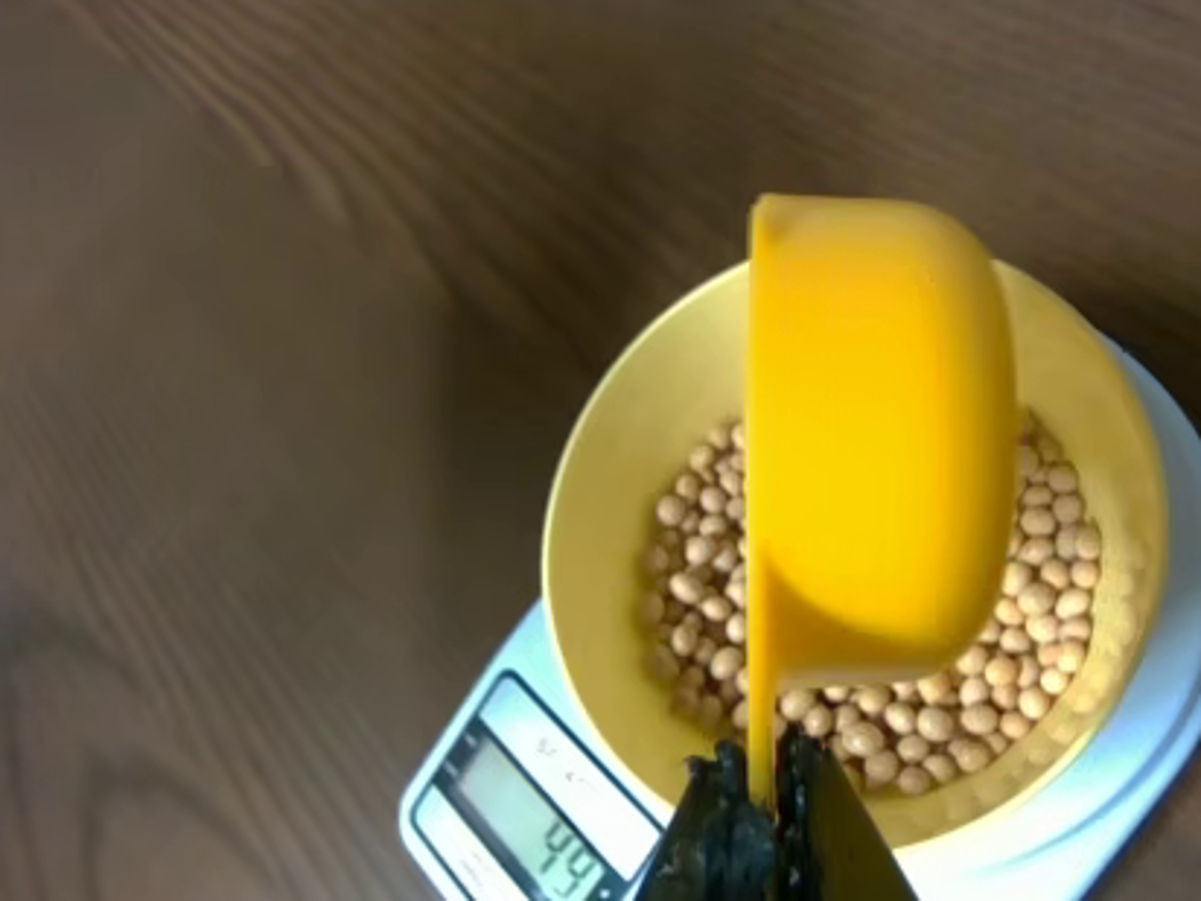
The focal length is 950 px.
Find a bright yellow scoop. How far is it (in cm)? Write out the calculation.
Location: (881, 357)
Edge pixels: (750, 499), (1009, 508)
Span in pixels = sqrt((1009 - 750)^2 + (508 - 499)^2) = 259 px
Physical span ≈ 2.9 cm
Distance from the camera = focal length * physical span / span in pixels = 950 * 2.9 / 259 = 10.6 cm
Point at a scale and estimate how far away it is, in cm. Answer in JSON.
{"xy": [531, 823], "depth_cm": 25.4}
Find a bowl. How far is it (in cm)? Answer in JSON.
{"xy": [669, 392], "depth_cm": 21.2}
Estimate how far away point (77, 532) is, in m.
0.388
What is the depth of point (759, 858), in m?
0.074
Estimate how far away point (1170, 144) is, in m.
0.264
